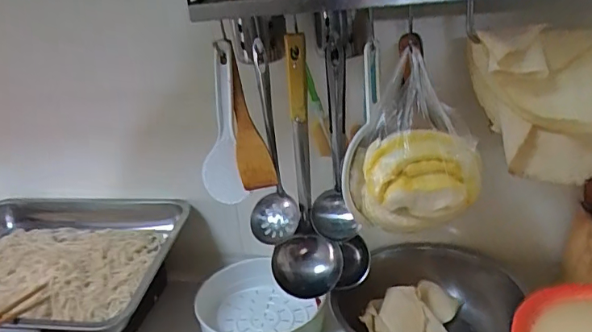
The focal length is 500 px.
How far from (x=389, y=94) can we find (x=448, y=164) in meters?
0.11

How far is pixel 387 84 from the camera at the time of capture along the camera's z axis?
1.903 feet

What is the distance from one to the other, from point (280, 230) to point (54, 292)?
1.160 ft

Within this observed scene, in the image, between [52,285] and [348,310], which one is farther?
[348,310]

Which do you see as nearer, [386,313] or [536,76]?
[536,76]

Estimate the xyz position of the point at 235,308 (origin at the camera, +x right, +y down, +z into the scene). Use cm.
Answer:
(-10.3, 24.3, 84.8)

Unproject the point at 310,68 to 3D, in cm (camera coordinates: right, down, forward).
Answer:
(1.8, -12.1, 61.9)

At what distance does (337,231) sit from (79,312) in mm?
382

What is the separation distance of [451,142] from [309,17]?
218 mm

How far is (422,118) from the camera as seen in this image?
0.54 metres

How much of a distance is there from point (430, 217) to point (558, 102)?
0.622 feet

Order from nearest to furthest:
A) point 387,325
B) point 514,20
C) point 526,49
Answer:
point 526,49 → point 514,20 → point 387,325

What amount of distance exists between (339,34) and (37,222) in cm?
66.4

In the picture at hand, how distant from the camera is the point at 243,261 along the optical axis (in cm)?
88.6

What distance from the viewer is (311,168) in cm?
68.4

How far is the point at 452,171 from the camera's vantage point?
53.9 cm

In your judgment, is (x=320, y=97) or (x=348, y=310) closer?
(x=320, y=97)

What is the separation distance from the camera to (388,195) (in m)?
0.55

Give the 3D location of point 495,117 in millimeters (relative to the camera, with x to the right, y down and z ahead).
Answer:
(235, -57, 585)

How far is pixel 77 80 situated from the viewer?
863 mm

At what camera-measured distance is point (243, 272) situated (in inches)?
34.73

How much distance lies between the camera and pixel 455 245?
2.639ft

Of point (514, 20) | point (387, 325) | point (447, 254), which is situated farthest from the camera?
point (447, 254)
